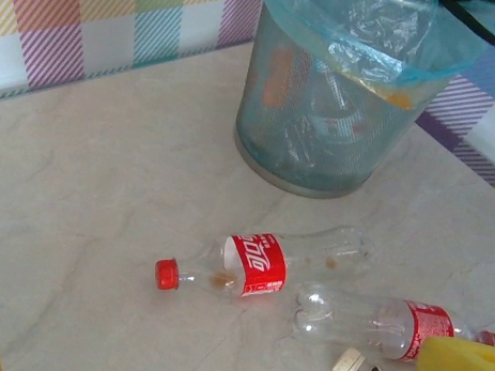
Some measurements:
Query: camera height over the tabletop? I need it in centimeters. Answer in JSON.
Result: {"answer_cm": 41.4}
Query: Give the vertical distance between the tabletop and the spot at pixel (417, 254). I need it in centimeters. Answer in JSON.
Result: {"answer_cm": 0.0}
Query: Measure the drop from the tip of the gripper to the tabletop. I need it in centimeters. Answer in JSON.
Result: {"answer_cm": 32.1}
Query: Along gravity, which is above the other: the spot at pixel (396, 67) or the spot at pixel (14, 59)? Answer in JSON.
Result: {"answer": "spot at pixel (396, 67)"}
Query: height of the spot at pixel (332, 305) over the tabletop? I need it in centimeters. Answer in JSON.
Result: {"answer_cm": 5.0}
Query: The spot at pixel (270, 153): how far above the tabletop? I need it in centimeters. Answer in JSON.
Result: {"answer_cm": 4.4}
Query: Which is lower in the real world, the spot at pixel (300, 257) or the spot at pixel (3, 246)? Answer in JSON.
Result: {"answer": "spot at pixel (3, 246)"}
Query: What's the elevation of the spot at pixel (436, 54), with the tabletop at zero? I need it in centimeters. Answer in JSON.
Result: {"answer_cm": 24.8}
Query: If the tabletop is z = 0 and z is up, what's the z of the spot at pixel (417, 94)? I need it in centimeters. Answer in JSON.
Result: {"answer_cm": 20.7}
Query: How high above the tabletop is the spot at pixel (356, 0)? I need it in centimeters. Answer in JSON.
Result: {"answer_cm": 26.8}
